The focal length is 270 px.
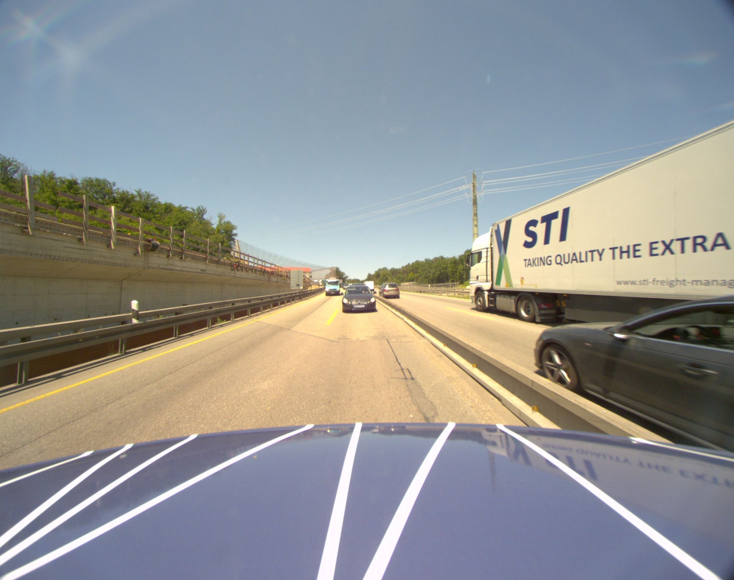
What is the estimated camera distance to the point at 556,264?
8.30 m

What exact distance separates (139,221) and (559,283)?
1626 centimetres

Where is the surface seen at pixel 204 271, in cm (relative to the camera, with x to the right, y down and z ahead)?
(-1058, -122, 1751)

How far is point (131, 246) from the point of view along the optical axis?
11586 mm

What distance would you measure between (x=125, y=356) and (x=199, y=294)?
12.9 meters

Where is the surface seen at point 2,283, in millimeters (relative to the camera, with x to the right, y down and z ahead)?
(-11001, -194, 7948)

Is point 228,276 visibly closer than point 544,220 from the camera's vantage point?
No

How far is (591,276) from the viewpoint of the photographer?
7.10 m

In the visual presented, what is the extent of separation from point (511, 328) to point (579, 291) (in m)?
2.87

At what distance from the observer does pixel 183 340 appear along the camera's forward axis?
878 cm

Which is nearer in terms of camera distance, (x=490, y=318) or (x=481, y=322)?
(x=481, y=322)

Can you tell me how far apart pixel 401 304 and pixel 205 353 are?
1568 centimetres

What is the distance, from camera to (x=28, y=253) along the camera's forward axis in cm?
778

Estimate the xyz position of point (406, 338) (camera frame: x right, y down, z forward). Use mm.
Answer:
(1197, 1468, 8469)

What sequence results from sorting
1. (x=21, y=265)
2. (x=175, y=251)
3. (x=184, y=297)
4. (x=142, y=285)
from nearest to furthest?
(x=21, y=265) → (x=142, y=285) → (x=175, y=251) → (x=184, y=297)

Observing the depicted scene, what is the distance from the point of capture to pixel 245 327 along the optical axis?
1121 cm

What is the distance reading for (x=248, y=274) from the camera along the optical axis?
2536cm

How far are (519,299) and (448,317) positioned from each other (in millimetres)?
3496

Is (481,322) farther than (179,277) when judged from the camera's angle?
No

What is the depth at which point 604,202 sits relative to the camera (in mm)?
6673

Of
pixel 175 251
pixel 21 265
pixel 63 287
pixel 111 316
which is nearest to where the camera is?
pixel 21 265

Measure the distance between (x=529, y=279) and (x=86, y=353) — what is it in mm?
12080

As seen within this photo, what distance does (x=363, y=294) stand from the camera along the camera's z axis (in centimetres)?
1642
